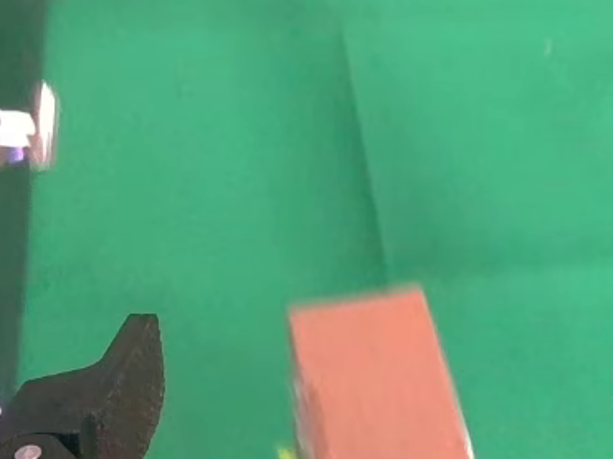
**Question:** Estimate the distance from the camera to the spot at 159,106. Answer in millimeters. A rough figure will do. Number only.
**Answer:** 672

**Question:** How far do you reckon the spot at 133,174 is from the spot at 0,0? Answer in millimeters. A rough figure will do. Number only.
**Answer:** 269

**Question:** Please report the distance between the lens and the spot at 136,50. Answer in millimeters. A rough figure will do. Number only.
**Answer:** 711

